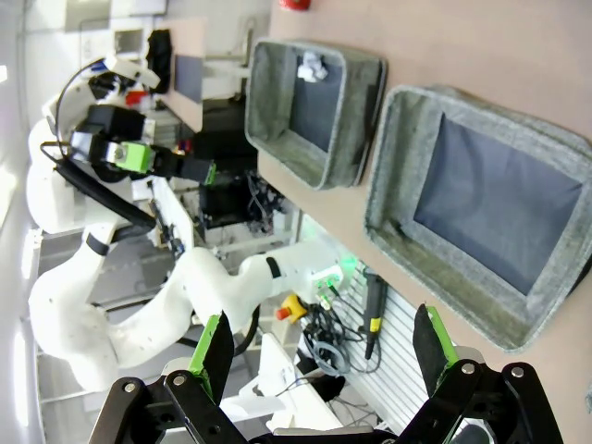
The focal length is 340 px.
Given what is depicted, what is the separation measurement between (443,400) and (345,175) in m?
0.480

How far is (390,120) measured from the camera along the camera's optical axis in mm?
398

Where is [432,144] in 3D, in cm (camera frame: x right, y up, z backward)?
(18.7, 11.4, -42.4)

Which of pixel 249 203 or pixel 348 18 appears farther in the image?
pixel 249 203

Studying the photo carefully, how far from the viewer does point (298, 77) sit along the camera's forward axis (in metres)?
0.649

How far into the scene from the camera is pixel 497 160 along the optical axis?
35.0 centimetres

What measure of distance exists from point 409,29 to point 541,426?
0.496m

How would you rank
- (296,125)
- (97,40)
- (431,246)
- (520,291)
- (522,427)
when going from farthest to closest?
(97,40) > (296,125) > (431,246) > (520,291) > (522,427)

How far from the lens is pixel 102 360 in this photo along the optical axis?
616 mm

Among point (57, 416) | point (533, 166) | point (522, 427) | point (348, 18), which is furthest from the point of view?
point (57, 416)

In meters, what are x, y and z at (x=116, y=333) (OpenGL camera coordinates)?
(-0.402, -0.236, -0.679)

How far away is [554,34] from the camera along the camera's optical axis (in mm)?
243

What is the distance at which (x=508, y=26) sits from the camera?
28.8cm

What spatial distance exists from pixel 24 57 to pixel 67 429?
4978 mm

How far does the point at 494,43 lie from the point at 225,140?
1.565 metres

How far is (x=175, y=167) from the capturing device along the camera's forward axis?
0.359 m

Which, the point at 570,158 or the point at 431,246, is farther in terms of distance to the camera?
the point at 431,246

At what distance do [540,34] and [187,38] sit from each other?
1.787 meters

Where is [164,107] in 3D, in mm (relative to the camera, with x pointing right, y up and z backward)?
(-888, 838, -2135)

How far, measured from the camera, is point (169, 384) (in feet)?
0.308

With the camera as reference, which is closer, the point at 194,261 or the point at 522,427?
the point at 522,427

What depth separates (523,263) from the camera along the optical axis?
0.344 m

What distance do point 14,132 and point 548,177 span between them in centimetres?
504.2
